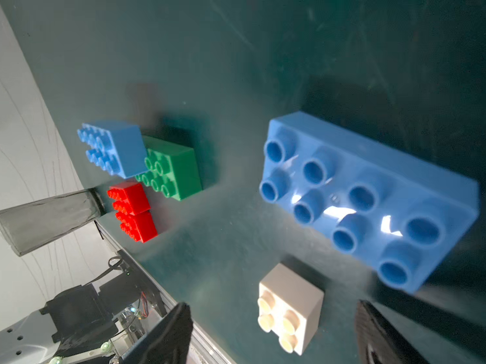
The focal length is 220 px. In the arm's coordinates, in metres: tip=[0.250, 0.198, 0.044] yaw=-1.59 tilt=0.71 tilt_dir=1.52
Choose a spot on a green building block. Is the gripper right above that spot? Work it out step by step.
Green building block: at (172, 176)
Where the gripper would land: (312, 265)
Gap right in the image ≈ -0.099 m
Gap up in the image ≈ 0.031 m
Image right, in the arm's axes = (cos(yaw), sin(yaw)) = (cos(-1.59), sin(-1.59)) = (-0.019, -1.000)
Image up, in the arm's axes = (-sin(yaw), cos(yaw)) = (1.000, -0.019)
Move = gap right * image right + gap up * image up = -0.099 * (-0.019, -1.000) + 0.031 * (1.000, -0.019) = (0.033, 0.098) m
Target = tip + move = (0.250, 0.198) + (0.033, 0.098) = (0.283, 0.296) m
Distance to move = sqrt(0.033^2 + 0.098^2) = 0.103 m
Lined up (within 0.02 m)? 0.103 >= 0.02, so no
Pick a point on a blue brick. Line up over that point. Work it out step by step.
Blue brick: at (393, 209)
Where the gripper would land: (312, 265)
Gap right in the image ≈ 0.033 m
Gap up in the image ≈ 0.056 m
Image right, in the arm's axes = (cos(yaw), sin(yaw)) = (cos(-1.59), sin(-1.59)) = (-0.019, -1.000)
Image up, in the arm's axes = (-sin(yaw), cos(yaw)) = (1.000, -0.019)
Move = gap right * image right + gap up * image up = 0.033 * (-0.019, -1.000) + 0.056 * (1.000, -0.019) = (0.055, -0.034) m
Target = tip + move = (0.250, 0.198) + (0.055, -0.034) = (0.305, 0.164) m
Distance to move = sqrt(0.055^2 + (-0.034)^2) = 0.065 m
Lined up already (within 0.02 m)? 0.065 >= 0.02, so no
